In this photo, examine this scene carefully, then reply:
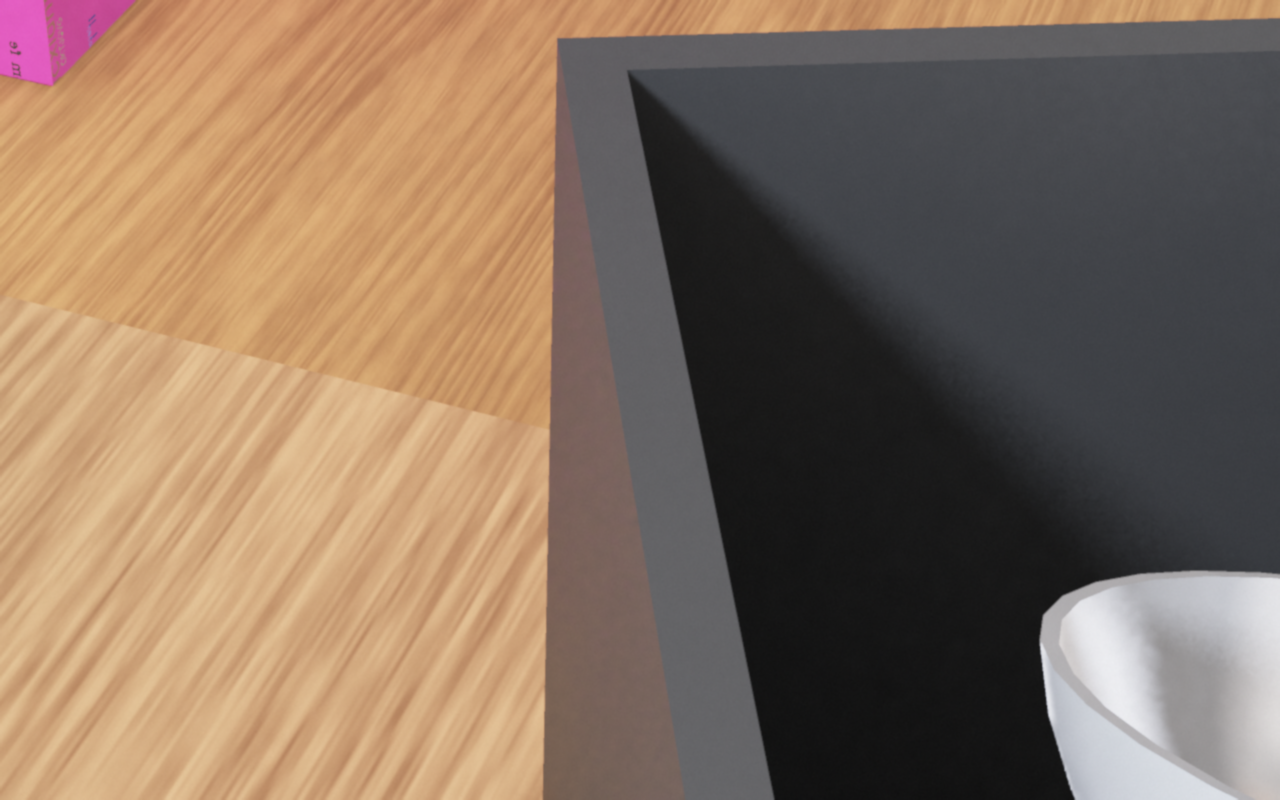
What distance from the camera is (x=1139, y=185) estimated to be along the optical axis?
0.566m

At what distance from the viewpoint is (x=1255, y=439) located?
0.612 m

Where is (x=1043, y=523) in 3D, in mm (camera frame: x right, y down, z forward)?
(88, 27, 620)

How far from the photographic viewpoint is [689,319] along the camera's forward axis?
0.574 m

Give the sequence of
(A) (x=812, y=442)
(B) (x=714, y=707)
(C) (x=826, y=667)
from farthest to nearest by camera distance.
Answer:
(C) (x=826, y=667) > (A) (x=812, y=442) > (B) (x=714, y=707)

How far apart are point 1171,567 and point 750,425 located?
0.108 meters

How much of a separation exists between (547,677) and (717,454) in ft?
0.253

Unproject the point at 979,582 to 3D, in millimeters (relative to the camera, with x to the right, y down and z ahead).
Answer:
(76, 41, 629)

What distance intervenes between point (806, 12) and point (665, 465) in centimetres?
186.2

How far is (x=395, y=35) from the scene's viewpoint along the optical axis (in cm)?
222.4

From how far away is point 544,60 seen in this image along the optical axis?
2202 mm

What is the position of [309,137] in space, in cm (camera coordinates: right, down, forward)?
(-24.6, -19.6, 210.6)

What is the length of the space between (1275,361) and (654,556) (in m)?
0.219

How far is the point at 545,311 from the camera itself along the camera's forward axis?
194.6cm

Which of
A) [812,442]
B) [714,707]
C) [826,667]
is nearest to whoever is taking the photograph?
[714,707]

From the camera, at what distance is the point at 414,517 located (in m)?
0.767

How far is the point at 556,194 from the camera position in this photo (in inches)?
22.06

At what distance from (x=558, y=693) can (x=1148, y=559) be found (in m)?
0.135

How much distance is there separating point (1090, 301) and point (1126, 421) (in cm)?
3.5

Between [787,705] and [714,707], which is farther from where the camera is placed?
[787,705]

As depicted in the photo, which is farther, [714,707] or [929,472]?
[929,472]

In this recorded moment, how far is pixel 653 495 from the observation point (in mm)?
438
